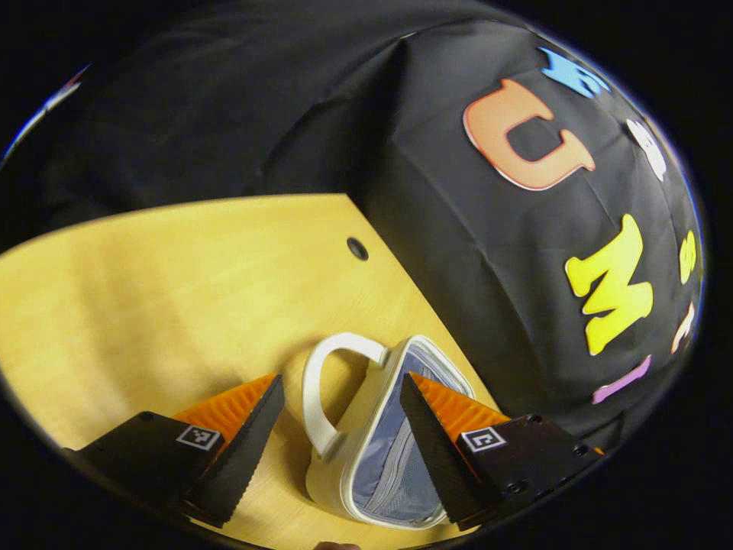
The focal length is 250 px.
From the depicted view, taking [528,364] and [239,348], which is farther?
[528,364]

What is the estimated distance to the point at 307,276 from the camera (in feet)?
0.896

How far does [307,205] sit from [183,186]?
337mm

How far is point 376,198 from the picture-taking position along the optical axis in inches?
20.17

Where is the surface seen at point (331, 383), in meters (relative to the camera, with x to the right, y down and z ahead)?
(-0.030, 0.110, 0.196)

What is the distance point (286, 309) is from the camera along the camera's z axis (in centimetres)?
22.0

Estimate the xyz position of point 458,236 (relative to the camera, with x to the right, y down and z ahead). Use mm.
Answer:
(195, -92, 480)

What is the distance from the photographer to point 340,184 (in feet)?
1.732

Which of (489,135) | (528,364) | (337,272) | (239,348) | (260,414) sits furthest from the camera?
(528,364)

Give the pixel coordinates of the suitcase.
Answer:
(389, 458)

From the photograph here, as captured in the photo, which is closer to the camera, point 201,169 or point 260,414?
point 260,414

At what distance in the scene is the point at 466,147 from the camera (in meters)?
0.412

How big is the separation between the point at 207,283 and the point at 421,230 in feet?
1.421

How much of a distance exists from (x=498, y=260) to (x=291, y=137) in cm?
55.1

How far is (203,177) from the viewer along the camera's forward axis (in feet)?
1.364

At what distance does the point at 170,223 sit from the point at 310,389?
19.7cm

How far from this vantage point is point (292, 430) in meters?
0.142

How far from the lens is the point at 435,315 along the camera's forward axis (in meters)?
0.531
